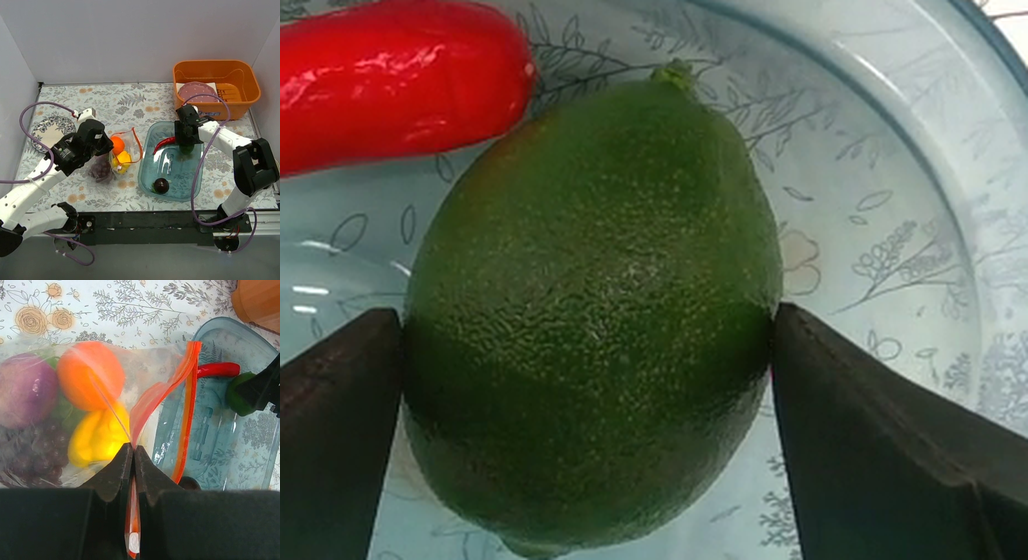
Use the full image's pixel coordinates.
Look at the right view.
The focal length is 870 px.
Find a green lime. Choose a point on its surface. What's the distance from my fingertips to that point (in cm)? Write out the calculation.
Where the fingertips would meet: at (585, 330), depth ≈ 14.9 cm
Green lime: at (594, 309), depth ≈ 12.6 cm
Ahead = object depth - fingertip depth = 12.6 - 14.9 = -2.3 cm
Right of the fingertips ≈ 0.1 cm
Down from the fingertips ≈ -0.6 cm
Total distance = sqrt(ahead^2 + right^2 + down^2) = sqrt((-2.3)^2 + 0.1^2 + (-0.6)^2) = 2.4 cm
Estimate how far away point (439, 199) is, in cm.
18.7
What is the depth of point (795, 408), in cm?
13.3
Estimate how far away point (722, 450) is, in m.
0.143
